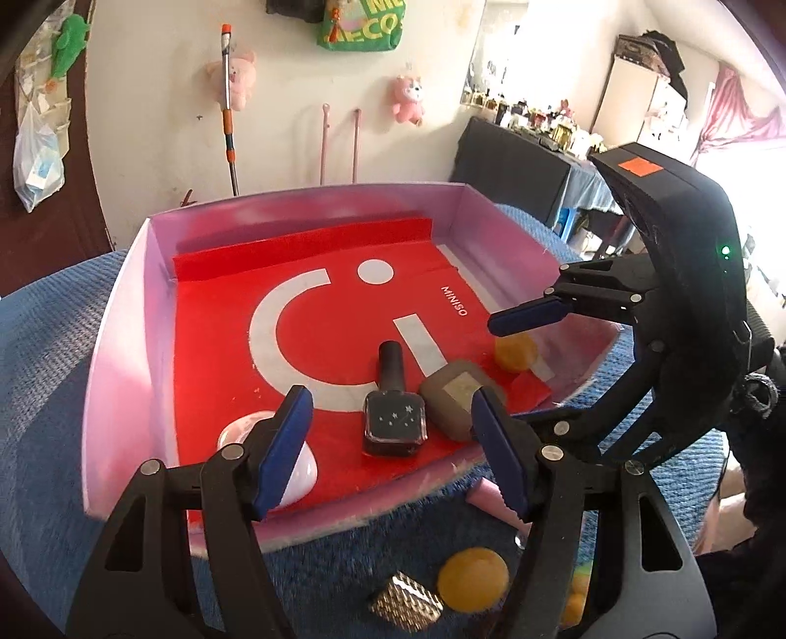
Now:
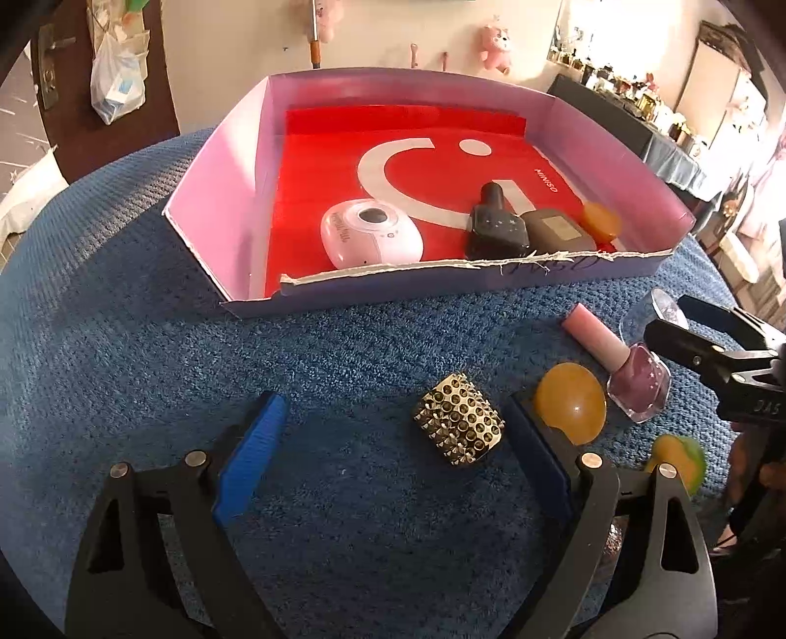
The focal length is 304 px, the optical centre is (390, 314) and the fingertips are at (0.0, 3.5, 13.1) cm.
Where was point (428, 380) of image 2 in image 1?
[343, 580]
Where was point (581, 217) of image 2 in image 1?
[491, 352]
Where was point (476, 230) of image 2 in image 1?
[369, 433]
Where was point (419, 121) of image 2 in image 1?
[316, 247]
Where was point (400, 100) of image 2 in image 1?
[293, 225]
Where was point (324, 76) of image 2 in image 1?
[211, 208]
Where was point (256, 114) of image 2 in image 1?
[138, 290]
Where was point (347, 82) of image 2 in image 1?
[235, 212]
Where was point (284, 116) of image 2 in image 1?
[172, 263]
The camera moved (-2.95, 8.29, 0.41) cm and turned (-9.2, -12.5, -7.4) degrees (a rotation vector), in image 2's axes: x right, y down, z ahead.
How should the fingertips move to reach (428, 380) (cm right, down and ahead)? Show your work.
In image 1: (343, 580)
Lens distortion: too large to triangulate
Depth ≈ 12.7 cm
Right of the camera = (x − centre x) × depth / focal length = (428 − 390) × 12.7 / 304 = 1.6 cm
Down from the camera = (y − centre y) × depth / focal length = (380 − 314) × 12.7 / 304 = 2.8 cm
Offset = (right, down, depth) − fingertips = (1.6, 2.8, 12.7) − (0.0, 3.5, 13.1) = (1.6, -0.7, -0.4) cm
Would closing now pinch that exact spot? yes
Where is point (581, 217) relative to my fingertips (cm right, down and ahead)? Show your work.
In image 1: (491, 352)
Lens distortion: too large to triangulate
Depth ≈ 19.4 cm
Right of the camera ≈ 14.9 cm
Down from the camera ≈ -7.6 cm
Offset = (right, down, depth) − fingertips = (14.9, -7.6, 19.4) − (0.0, 3.5, 13.1) = (14.9, -11.1, 6.3) cm
Would closing now pinch that exact spot? no
